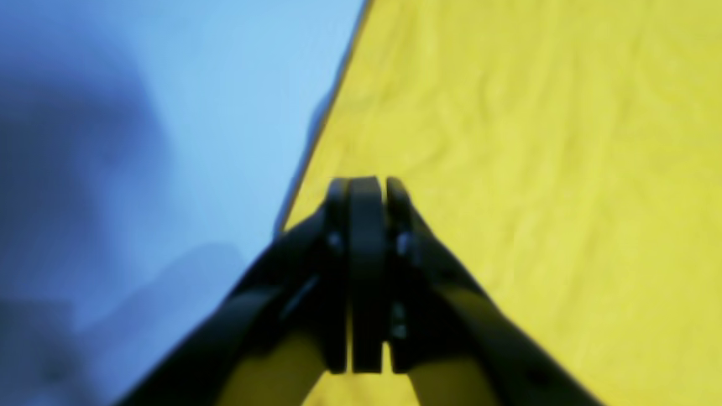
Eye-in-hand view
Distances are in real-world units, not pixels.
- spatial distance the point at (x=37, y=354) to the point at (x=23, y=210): 2.7 inches
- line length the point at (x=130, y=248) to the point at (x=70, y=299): 1.4 inches
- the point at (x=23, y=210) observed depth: 8.5 inches
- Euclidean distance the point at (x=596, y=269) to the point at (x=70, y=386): 10.4 inches
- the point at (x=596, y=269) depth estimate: 9.3 inches
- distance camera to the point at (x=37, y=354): 8.3 inches
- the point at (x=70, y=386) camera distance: 8.3 inches
